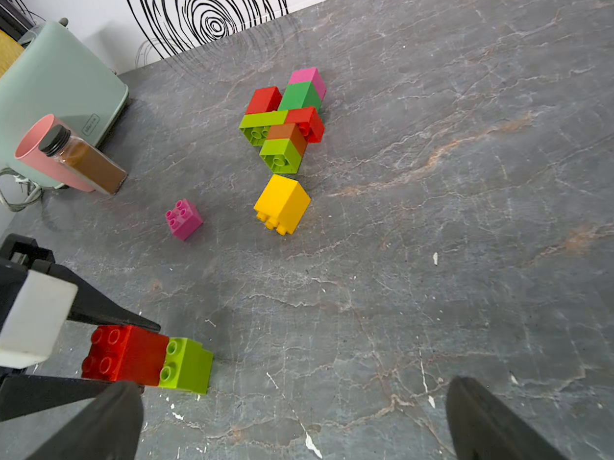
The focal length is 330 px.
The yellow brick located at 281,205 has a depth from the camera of 299 mm.
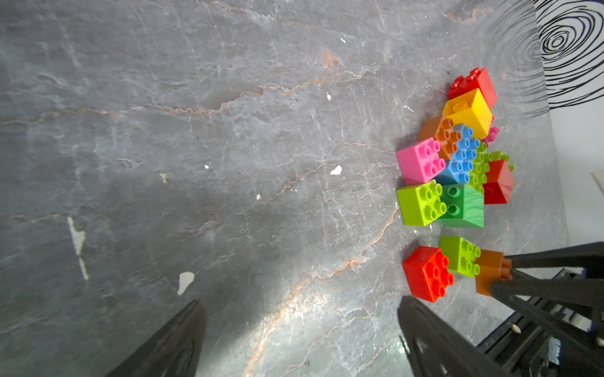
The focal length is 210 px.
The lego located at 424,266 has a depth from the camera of 175 mm.
